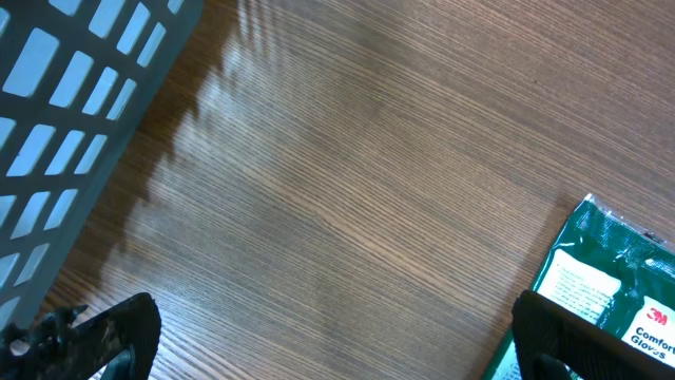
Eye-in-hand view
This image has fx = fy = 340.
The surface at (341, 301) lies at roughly 0.256 meters from the camera.
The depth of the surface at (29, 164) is 0.164 meters.
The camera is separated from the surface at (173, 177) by 0.255 meters.
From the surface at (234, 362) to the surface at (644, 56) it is 0.389 meters.
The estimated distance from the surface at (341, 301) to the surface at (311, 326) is 0.029 meters.
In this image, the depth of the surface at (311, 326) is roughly 0.256 meters.
